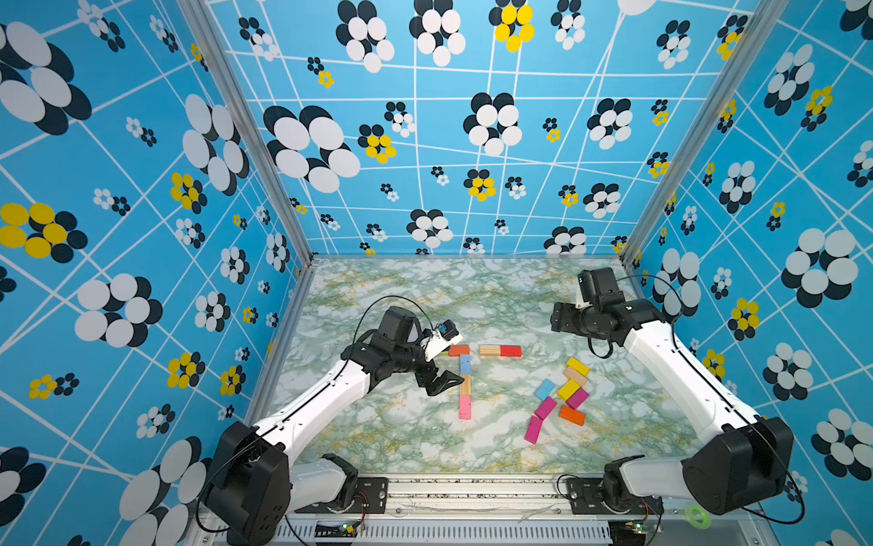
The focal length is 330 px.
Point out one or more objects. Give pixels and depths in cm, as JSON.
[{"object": "pink block", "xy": [464, 401], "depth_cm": 88.5}, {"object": "natural wood block", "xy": [577, 377], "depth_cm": 92.0}, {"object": "orange block", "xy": [565, 412], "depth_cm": 87.9}]
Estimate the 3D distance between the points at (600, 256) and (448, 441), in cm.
86.1
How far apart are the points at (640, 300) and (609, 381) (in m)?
0.439
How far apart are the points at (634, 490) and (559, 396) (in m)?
0.290
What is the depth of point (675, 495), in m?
0.523
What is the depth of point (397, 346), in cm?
68.2
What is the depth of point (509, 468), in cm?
79.2
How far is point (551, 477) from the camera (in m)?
0.794
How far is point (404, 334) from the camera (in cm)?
66.3
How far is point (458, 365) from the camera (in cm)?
95.5
